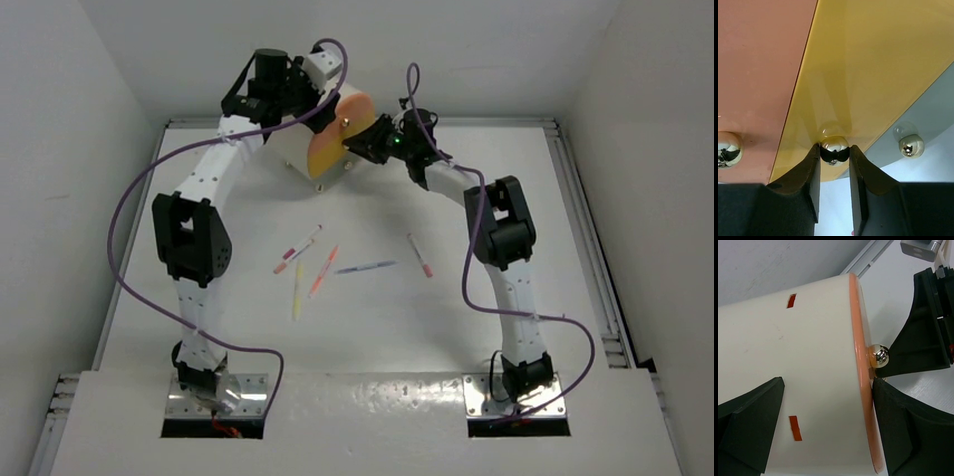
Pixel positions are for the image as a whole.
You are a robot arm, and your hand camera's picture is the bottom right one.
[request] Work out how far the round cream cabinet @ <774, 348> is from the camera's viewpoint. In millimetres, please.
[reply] 162 mm
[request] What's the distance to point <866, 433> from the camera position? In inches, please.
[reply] 5.5 in
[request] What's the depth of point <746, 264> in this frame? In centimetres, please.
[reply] 30.8 cm
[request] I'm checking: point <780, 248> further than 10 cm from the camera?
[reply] yep
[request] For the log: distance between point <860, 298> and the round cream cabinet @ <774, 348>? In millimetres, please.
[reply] 91 mm
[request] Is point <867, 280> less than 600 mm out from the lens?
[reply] yep
